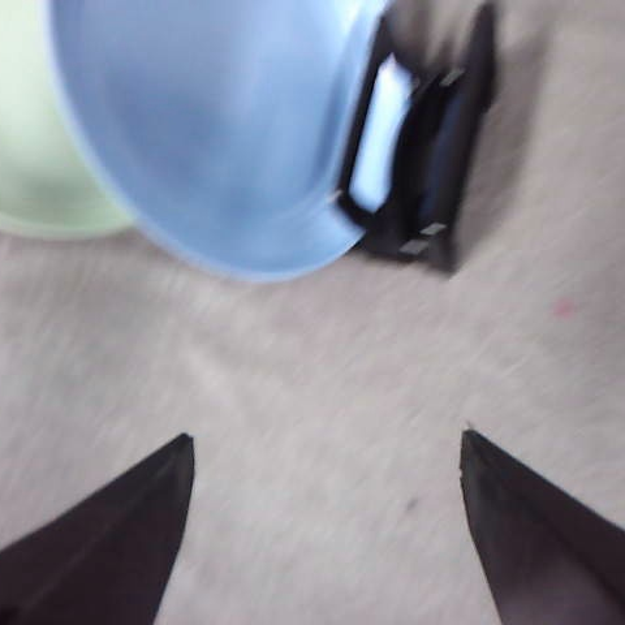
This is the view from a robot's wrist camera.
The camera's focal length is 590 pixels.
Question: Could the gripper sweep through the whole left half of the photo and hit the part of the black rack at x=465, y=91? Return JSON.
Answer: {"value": "no"}

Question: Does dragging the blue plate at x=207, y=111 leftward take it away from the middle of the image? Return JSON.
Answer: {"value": "yes"}

